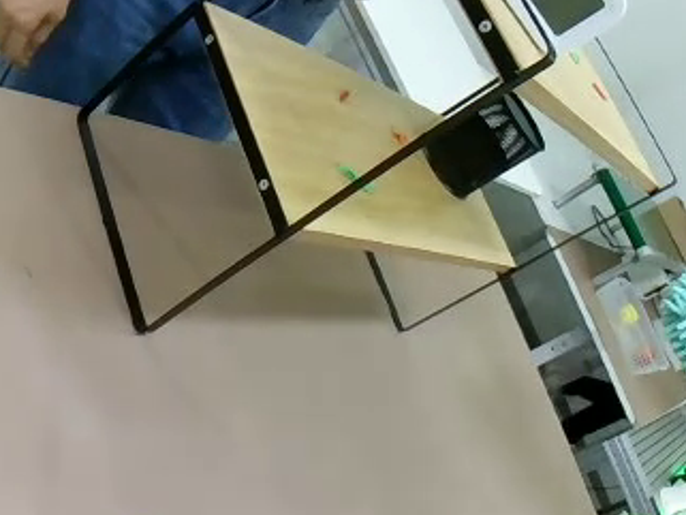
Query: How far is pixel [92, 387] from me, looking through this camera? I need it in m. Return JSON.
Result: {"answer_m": 0.512}
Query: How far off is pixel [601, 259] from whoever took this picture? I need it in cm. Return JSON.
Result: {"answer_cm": 226.4}
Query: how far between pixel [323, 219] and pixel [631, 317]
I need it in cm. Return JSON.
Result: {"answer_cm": 192.5}
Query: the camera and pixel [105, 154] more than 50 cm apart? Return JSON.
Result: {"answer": true}
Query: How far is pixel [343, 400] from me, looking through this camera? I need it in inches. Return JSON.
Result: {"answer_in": 29.2}
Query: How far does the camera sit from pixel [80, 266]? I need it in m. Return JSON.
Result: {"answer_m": 0.557}
